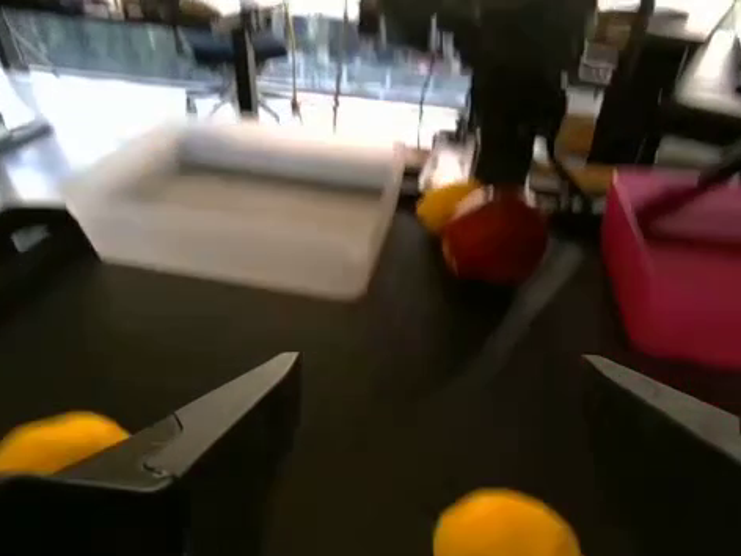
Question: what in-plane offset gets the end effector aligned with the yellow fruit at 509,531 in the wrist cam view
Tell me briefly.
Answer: Slide 39 mm to the right and 121 mm down.

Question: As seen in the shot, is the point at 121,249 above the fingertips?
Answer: Yes.

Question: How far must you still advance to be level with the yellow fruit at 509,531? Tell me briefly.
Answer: Roughly 77 mm ahead of the tips.

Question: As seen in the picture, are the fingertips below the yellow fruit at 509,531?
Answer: No.

